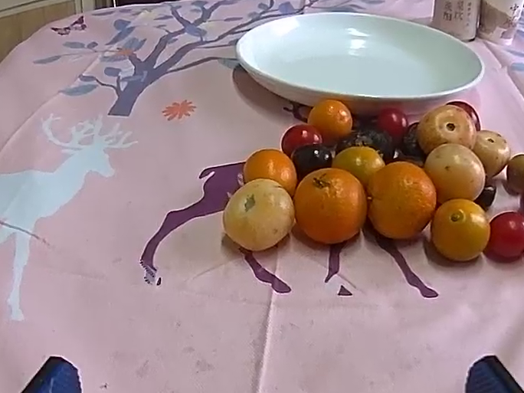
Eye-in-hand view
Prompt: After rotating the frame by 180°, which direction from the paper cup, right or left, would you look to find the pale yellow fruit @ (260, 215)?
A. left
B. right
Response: B

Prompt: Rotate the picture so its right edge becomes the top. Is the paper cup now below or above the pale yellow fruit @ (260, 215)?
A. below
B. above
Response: B

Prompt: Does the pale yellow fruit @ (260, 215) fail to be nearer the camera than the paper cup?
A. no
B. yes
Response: A

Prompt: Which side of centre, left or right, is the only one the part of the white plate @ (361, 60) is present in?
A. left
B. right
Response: B

